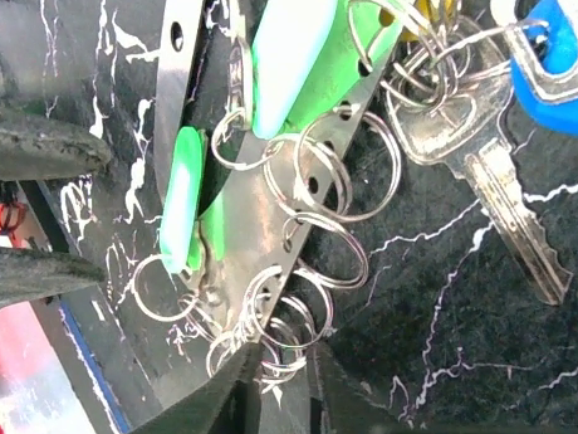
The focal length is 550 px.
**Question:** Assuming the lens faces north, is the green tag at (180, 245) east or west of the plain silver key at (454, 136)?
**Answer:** West.

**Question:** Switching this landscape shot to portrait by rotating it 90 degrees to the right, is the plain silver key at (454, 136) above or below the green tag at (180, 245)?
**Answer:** Below.

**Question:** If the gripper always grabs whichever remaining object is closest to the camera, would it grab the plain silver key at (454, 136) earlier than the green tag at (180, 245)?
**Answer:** Yes.

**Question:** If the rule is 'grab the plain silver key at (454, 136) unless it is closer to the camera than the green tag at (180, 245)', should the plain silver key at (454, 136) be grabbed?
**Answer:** No.

